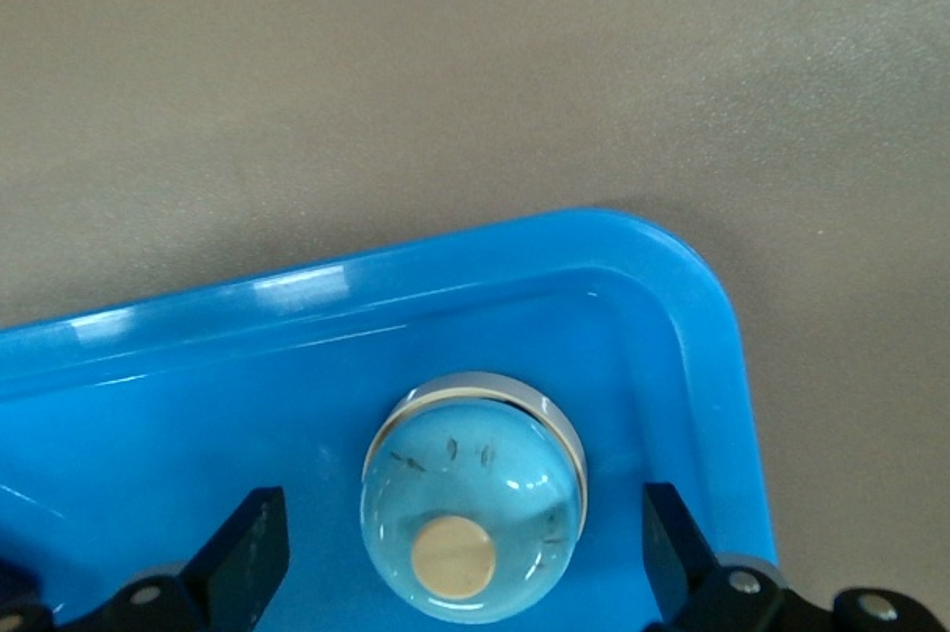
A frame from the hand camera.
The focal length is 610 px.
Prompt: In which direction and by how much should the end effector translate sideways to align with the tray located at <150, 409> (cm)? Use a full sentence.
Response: The horizontal offset in the image from the tool tip to the tray located at <150, 409> is 10.1 cm to the left.

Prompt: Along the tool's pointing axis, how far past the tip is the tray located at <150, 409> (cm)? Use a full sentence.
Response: In the pointing direction, the distance still to close between the jaws and the tray located at <150, 409> is 2.9 cm.

